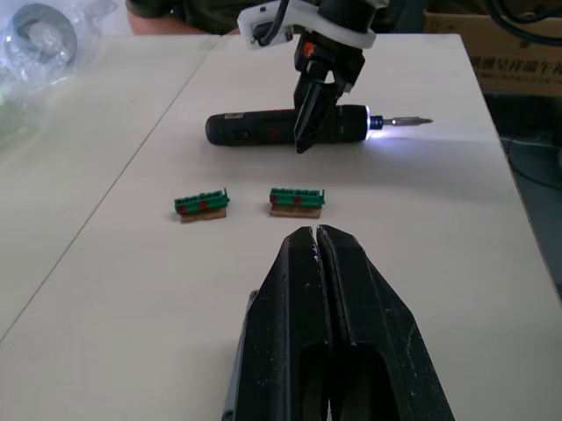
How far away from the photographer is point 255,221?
315mm

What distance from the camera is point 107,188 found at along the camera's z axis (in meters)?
0.364

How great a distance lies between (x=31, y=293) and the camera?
27.9cm

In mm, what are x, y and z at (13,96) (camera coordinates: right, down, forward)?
(-355, -149, 448)

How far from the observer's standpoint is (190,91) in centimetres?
49.7

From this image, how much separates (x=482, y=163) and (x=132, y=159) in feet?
1.246

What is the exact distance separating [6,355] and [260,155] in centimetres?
27.5

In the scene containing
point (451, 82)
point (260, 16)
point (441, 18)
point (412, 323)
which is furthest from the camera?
point (441, 18)

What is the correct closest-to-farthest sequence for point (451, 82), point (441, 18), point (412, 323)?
point (412, 323), point (451, 82), point (441, 18)

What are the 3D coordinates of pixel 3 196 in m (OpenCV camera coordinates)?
(-0.300, -0.014, 0.365)

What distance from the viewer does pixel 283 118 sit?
36.1cm

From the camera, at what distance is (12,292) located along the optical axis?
0.921 feet

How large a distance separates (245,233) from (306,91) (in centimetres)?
14.3

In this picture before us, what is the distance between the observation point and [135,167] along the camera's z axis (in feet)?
1.261

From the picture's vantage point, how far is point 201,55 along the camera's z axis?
616 millimetres

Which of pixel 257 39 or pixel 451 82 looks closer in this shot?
pixel 257 39

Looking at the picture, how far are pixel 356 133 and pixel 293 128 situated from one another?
2.58 inches

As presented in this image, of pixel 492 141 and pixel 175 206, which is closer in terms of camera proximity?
pixel 175 206

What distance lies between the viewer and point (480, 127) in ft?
1.279

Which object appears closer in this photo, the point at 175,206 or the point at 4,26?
the point at 175,206

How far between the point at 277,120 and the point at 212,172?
0.088 m

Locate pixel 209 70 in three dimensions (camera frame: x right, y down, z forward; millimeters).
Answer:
(-117, -223, 551)

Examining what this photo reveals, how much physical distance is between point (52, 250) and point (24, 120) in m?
0.272
